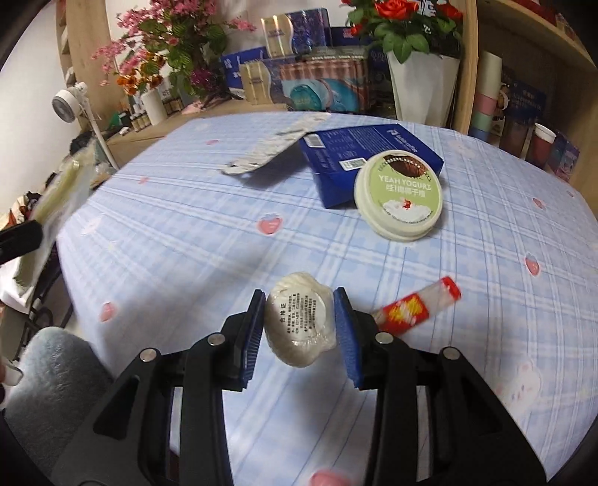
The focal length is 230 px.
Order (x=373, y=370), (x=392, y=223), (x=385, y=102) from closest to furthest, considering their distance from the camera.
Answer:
(x=373, y=370)
(x=392, y=223)
(x=385, y=102)

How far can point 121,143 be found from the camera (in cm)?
100.4

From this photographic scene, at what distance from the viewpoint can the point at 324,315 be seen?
0.368 ft

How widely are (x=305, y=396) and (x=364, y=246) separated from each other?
0.133m

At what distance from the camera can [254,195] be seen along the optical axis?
271 millimetres

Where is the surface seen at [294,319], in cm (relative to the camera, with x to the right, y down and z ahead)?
(-0.2, 4.0, 11.1)

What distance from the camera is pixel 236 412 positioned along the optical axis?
117 millimetres

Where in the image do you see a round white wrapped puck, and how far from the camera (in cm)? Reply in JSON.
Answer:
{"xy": [299, 323], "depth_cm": 11.0}

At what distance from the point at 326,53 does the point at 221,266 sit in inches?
25.63

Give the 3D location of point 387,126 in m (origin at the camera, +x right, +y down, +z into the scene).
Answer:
(0.123, -0.158, 0.279)

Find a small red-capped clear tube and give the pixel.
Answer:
(415,308)

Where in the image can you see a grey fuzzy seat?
(52, 369)

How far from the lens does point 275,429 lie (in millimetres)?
108

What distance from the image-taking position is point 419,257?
7.24 inches

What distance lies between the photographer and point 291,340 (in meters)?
0.107

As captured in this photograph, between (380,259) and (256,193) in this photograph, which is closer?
(380,259)

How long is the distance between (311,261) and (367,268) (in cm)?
4.7

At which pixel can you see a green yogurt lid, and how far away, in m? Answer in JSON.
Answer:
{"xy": [399, 197], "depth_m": 0.186}

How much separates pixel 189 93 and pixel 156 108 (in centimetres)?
23.2

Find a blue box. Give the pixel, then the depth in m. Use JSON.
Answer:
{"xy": [358, 157], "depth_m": 0.233}

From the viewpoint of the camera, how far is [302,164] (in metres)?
0.308

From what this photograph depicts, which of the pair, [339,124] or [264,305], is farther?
[339,124]
